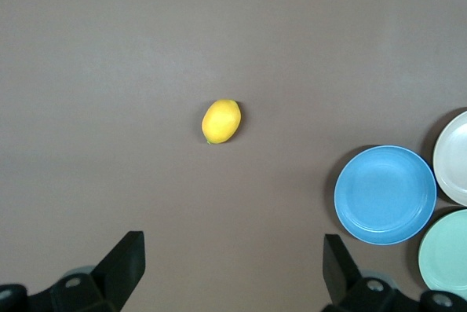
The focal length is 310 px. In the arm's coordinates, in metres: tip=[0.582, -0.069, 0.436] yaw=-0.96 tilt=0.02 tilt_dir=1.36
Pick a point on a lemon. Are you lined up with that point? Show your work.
Lemon: pixel (222, 118)
Spot straight below the gripper: (251, 149)
Gap right in the picture ≈ -0.048 m
Gap up in the picture ≈ 0.064 m
Picture right, in the arm's axes = (cos(yaw), sin(yaw)) = (cos(-0.96), sin(-0.96)) = (0.574, -0.819)
Picture up, in the arm's axes = (-sin(yaw), cos(yaw)) = (0.819, 0.574)
Move = gap right × picture right + gap up × picture up = -0.048 × (0.574, -0.819) + 0.064 × (0.819, 0.574) = (0.025, 0.076) m
Target = tip + move = (0.582, -0.069) + (0.025, 0.076) = (0.607, 0.007) m
Length of the move = √(0.025² + 0.076²) = 0.080 m
Lined up (within 0.02 m)? 0.080 ≥ 0.02, so no
